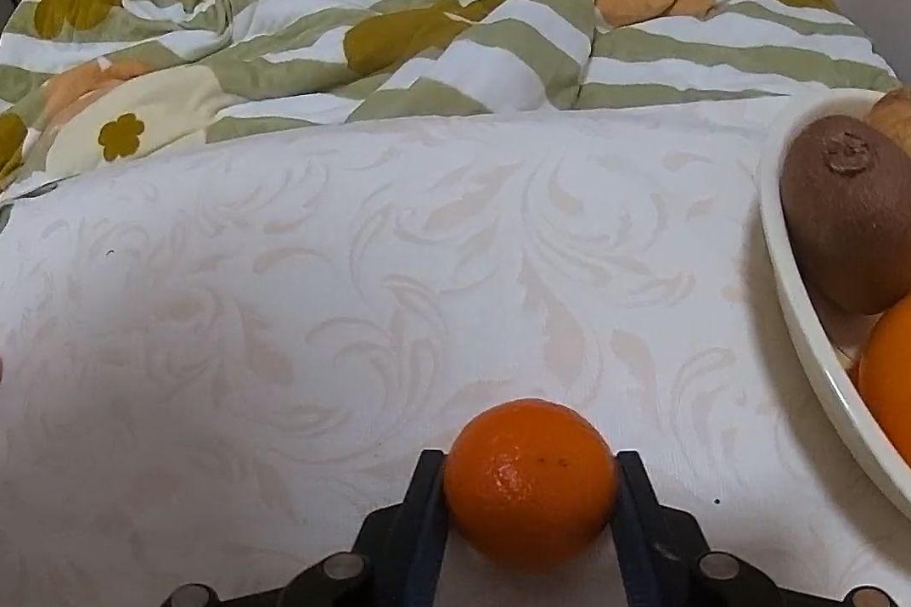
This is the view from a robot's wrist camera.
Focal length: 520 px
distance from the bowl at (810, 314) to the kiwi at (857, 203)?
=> Best guess: 0.030 meters.
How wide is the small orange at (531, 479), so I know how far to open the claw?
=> 0.036 meters
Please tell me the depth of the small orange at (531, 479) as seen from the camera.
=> The small orange at (531, 479) sits about 0.099 meters away.
